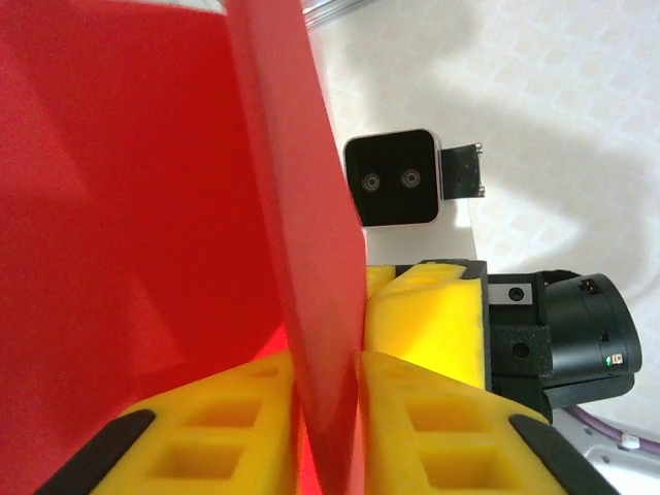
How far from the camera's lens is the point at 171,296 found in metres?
0.118

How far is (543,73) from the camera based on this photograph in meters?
0.615

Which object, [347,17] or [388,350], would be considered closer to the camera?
[388,350]

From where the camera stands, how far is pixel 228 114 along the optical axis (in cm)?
11.4

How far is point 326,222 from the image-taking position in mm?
81

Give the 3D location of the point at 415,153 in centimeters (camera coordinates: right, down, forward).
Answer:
(3.8, -4.0, 17.6)

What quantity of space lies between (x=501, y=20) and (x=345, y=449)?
725 millimetres

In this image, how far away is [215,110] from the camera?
0.114 metres

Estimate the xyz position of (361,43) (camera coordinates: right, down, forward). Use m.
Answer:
(0.057, -0.350, 0.697)

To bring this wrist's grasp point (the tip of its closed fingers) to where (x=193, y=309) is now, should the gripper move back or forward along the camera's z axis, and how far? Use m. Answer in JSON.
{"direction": "forward", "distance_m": 0.022}

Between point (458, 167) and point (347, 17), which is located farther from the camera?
point (347, 17)

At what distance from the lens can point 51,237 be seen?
11.7 cm

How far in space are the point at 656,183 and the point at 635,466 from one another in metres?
0.484

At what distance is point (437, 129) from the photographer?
0.669 m

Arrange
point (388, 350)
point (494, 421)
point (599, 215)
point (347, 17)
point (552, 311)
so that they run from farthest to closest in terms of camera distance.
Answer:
point (347, 17) → point (599, 215) → point (552, 311) → point (388, 350) → point (494, 421)

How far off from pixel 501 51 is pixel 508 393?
0.636 metres

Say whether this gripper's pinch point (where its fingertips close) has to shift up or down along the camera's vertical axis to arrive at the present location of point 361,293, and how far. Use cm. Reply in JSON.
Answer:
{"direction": "up", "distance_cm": 1.8}

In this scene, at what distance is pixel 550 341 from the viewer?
0.152m

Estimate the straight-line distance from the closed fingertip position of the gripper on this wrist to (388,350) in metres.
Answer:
0.015

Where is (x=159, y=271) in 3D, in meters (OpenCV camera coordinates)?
(-0.050, 0.008, 0.118)

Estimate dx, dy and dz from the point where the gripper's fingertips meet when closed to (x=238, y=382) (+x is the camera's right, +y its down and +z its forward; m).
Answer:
(-0.017, -0.005, -0.022)

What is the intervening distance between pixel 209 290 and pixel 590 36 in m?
0.713

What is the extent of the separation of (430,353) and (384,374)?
30 millimetres

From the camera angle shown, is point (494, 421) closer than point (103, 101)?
Yes

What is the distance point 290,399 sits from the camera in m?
0.068

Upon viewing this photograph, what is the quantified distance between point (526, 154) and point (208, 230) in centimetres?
63.5

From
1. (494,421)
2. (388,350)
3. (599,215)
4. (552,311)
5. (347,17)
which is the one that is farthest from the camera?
(347,17)
